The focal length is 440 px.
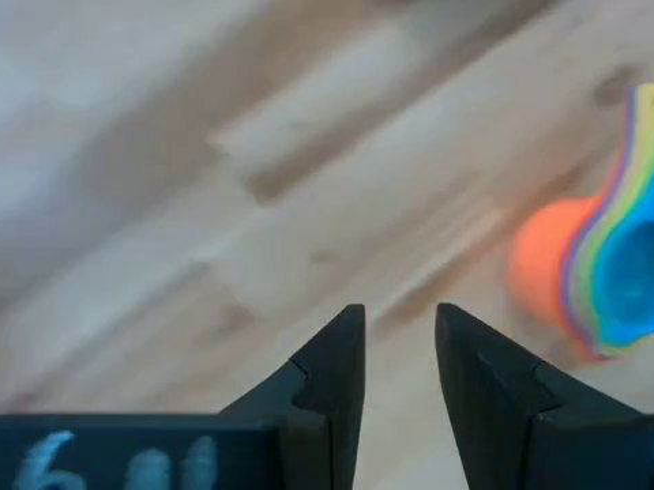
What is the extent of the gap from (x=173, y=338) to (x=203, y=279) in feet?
0.114

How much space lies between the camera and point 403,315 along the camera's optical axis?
26.2 cm

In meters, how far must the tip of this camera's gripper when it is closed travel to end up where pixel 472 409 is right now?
0.032

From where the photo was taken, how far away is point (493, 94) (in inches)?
9.97

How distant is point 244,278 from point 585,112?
0.232 m

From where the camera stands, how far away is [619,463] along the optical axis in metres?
0.040

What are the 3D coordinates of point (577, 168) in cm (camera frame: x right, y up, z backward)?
(16.1, 5.0, -27.0)

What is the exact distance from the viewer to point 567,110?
26.3 cm

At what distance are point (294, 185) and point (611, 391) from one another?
26.9 cm

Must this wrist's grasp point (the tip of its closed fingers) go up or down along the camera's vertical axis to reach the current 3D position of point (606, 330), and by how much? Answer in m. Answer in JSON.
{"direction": "down", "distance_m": 0.023}

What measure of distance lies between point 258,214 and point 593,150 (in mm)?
215

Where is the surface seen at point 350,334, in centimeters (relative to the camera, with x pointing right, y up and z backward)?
(0.5, -1.7, -8.6)

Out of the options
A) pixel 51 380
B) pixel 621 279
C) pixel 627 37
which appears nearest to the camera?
pixel 621 279

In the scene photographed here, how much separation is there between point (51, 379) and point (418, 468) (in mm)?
217

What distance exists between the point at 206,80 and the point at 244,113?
0.023 m

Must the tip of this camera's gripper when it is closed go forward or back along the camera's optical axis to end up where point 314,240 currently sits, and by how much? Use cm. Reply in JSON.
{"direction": "forward", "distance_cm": 13.8}

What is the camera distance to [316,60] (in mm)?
233

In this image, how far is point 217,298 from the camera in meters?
0.241

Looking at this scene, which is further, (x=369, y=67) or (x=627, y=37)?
(x=627, y=37)

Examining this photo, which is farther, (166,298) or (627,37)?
(627,37)

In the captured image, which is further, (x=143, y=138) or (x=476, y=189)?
(x=476, y=189)

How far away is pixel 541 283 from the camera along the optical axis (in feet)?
0.753

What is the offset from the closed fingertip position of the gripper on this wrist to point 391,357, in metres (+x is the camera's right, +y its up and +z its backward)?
(0.020, -0.048, -0.156)

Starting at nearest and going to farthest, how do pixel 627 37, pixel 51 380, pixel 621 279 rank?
1. pixel 621 279
2. pixel 51 380
3. pixel 627 37

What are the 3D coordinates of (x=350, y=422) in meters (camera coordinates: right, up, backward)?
(0.004, -0.030, -0.074)

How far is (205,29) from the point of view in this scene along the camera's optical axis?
0.728 feet

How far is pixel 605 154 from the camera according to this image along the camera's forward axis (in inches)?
10.72
